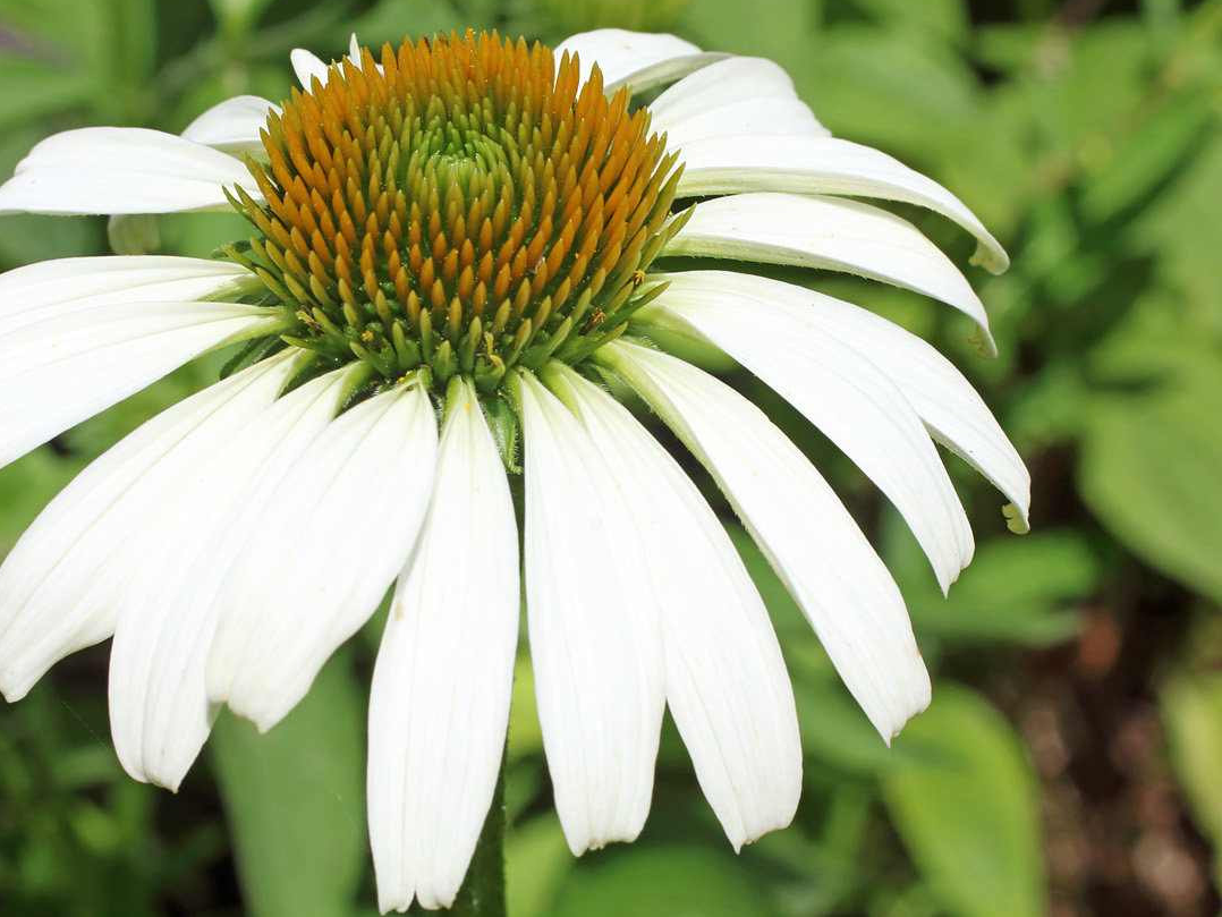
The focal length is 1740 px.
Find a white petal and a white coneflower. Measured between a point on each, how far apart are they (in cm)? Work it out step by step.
White petal: pixel (709, 631), depth ~ 14.2 cm
White coneflower: pixel (431, 413), depth ~ 15.3 cm
Offset in the image plane ~ 2.9 cm
Depth offset = 15.3 - 14.2 = 1.1 cm
Distance = sqrt(offset in the image plane**2 + depth offset**2) = sqrt(2.9**2 + 1.1**2) = 3.1 cm
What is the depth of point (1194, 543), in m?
0.29
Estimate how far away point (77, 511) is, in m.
0.15
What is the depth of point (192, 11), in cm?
32.8
